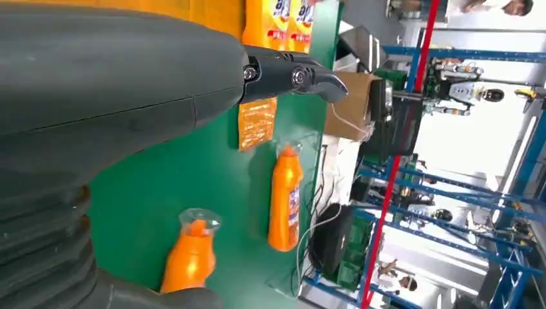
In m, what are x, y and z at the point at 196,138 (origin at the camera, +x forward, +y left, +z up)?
(0.445, 0.132, 0.029)

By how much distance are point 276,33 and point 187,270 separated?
39.1 centimetres

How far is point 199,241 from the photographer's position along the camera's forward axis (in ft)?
1.428

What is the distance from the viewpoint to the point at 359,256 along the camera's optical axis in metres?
2.261

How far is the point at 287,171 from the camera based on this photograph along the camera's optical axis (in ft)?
2.048

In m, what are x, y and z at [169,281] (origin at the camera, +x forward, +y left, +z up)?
(0.429, 0.170, -0.197)

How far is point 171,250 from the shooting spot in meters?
0.451

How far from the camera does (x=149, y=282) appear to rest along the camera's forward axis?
434mm

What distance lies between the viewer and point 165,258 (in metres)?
0.452

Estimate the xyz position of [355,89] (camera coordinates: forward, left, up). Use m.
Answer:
(0.799, -0.225, 0.193)

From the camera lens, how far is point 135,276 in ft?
1.344

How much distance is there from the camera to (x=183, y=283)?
422mm

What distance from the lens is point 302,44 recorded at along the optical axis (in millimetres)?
506

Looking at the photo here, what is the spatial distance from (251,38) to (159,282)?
416 millimetres
